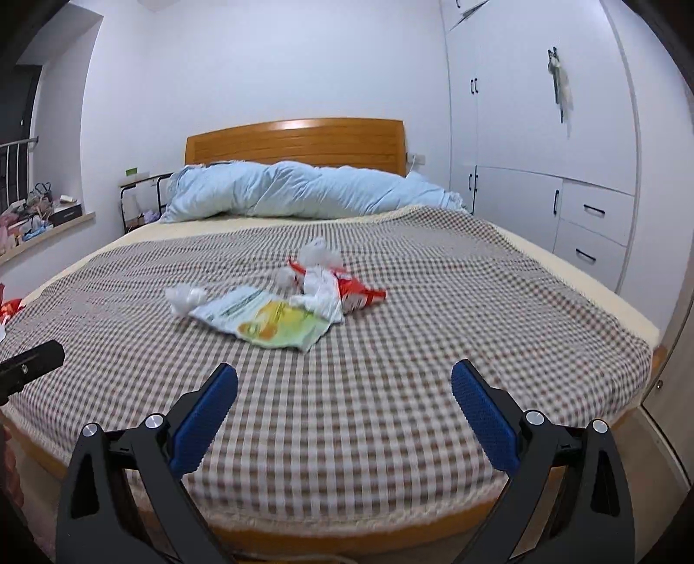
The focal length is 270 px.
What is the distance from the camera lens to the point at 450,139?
75.24 inches

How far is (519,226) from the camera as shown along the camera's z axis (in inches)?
49.63

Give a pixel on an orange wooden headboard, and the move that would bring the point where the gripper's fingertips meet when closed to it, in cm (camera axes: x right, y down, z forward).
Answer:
(295, 141), offset (-37.7, -114.0, 165.7)

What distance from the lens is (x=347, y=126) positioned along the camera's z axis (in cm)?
177.7

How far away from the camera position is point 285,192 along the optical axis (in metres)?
0.947

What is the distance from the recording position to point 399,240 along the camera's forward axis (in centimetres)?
67.8

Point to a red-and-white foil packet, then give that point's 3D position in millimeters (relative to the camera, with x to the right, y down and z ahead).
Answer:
(362,293), at (25, 8, 375)

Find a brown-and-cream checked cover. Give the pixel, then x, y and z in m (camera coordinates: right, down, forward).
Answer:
(391, 369), at (0.047, 0.083, 0.261)

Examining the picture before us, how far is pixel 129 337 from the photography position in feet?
0.890

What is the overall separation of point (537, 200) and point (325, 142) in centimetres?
150.8

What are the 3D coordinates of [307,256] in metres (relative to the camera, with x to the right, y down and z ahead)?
(-0.064, -0.053, 0.450)

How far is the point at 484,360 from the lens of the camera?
26.0 centimetres

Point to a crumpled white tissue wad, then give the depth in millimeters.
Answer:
(321, 291), 366 millimeters

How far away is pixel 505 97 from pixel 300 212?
1.430 metres

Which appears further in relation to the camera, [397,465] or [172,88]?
[172,88]

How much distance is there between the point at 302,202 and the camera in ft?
3.074

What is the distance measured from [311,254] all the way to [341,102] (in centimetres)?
190.4

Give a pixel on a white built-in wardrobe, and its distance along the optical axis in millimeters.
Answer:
(542, 143), 923 millimeters

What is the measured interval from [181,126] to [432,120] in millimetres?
2118

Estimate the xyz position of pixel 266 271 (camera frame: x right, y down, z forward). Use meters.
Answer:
(-0.149, -0.030, 0.491)

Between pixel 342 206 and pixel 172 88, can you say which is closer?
pixel 342 206

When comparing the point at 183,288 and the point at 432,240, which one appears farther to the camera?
the point at 432,240

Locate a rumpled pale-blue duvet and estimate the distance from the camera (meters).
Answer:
(304, 189), 0.932 meters
